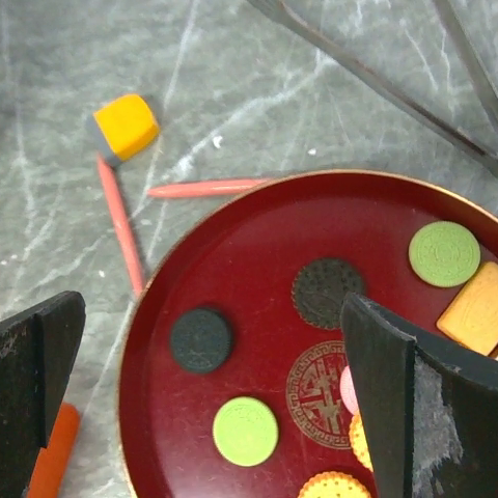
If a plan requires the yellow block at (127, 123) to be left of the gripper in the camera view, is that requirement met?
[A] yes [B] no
A

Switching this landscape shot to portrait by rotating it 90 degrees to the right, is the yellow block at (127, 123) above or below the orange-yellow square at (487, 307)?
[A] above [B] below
A

